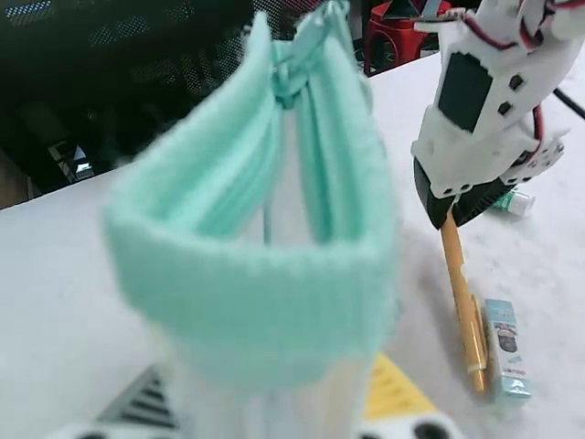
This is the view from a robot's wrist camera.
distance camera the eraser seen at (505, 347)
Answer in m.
0.235
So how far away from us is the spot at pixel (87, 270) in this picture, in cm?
36.5
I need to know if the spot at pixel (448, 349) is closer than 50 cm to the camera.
yes
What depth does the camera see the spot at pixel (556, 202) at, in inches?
12.4
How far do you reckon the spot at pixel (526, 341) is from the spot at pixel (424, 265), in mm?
79
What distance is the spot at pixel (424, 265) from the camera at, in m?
0.297
